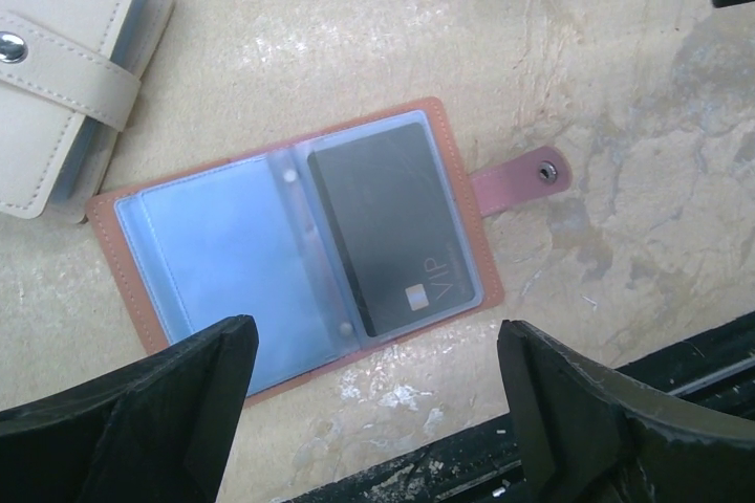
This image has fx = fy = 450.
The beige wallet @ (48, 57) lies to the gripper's left.
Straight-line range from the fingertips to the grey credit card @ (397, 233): 6.6 centimeters.
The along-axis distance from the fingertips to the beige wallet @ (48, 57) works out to 7.1 centimeters.
